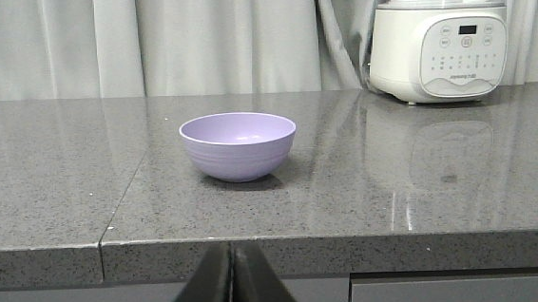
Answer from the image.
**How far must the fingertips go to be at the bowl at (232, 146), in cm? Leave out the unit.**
36.3

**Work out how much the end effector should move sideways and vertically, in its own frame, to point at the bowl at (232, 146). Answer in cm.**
0.3 right and 9.0 down

